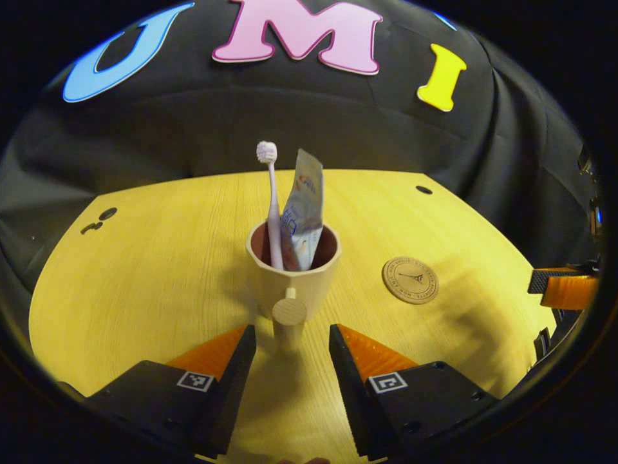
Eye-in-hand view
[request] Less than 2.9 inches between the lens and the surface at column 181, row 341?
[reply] no
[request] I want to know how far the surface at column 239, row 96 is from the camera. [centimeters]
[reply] 29.7 centimeters
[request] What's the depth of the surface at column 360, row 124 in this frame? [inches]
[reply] 17.0 inches
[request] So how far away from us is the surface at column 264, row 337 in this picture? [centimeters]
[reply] 18.6 centimeters
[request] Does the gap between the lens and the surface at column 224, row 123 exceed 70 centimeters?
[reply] no
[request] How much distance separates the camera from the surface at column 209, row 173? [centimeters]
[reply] 43.3 centimeters
